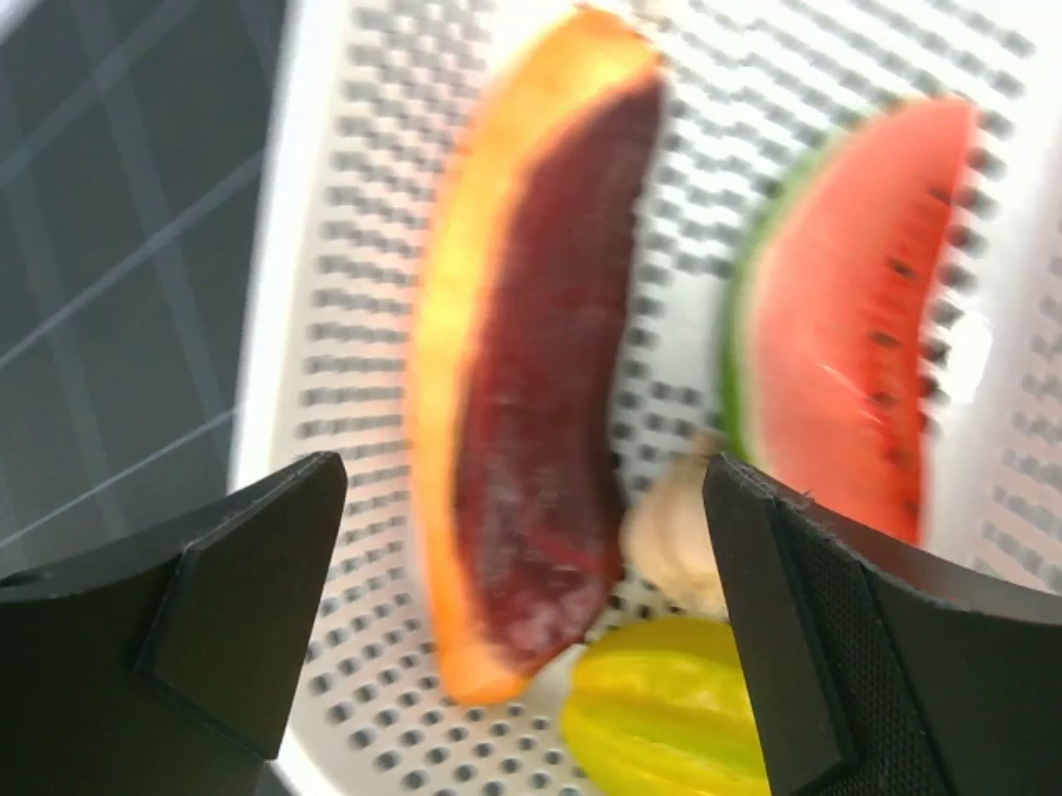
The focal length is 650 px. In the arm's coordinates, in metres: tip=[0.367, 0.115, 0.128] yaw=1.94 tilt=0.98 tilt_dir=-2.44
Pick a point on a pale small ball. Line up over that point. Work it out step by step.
Pale small ball: pixel (672, 531)
Where the gripper would land: (650, 453)
Gap right in the image ~ 0.017 m
Gap up in the image ~ -0.023 m
Image right, in the arm's axes = (cos(yaw), sin(yaw)) = (cos(1.94), sin(1.94)) = (-0.361, 0.933)
Image up, in the arm's axes = (-sin(yaw), cos(yaw)) = (-0.933, -0.361)
Move = gap right * image right + gap up * image up = 0.017 * (-0.361, 0.933) + (-0.023) * (-0.933, -0.361) = (0.015, 0.024) m
New position = tip + move = (0.367, 0.115) + (0.015, 0.024) = (0.382, 0.139) m
Distance to move = sqrt(0.015**2 + 0.024**2) = 0.028 m
Lined up before the move (within 0.02 m)? 0.028 >= 0.02, so no
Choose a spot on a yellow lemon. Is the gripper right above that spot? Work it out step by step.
Yellow lemon: pixel (664, 715)
Where the gripper would land: (650, 453)
Gap right in the image ~ 0.016 m
Gap up in the image ~ -0.079 m
Image right, in the arm's axes = (cos(yaw), sin(yaw)) = (cos(1.94), sin(1.94)) = (-0.361, 0.933)
Image up, in the arm's axes = (-sin(yaw), cos(yaw)) = (-0.933, -0.361)
Move = gap right * image right + gap up * image up = 0.016 * (-0.361, 0.933) + (-0.079) * (-0.933, -0.361) = (0.068, 0.043) m
New position = tip + move = (0.367, 0.115) + (0.068, 0.043) = (0.435, 0.158) m
Distance to move = sqrt(0.068**2 + 0.043**2) = 0.080 m
Lined up (within 0.02 m)? 0.080 >= 0.02, so no
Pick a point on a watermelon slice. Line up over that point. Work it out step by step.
Watermelon slice: pixel (863, 317)
Where the gripper would land: (650, 453)
Gap right in the image ~ 0.071 m
Gap up in the image ~ 0.043 m
Image right, in the arm's axes = (cos(yaw), sin(yaw)) = (cos(1.94), sin(1.94)) = (-0.361, 0.933)
Image up, in the arm's axes = (-sin(yaw), cos(yaw)) = (-0.933, -0.361)
Move = gap right * image right + gap up * image up = 0.071 * (-0.361, 0.933) + 0.043 * (-0.933, -0.361) = (-0.066, 0.051) m
New position = tip + move = (0.367, 0.115) + (-0.066, 0.051) = (0.301, 0.166) m
Distance to move = sqrt((-0.066)**2 + 0.051**2) = 0.083 m
Lined up before the move (within 0.02 m)? 0.083 >= 0.02, so no
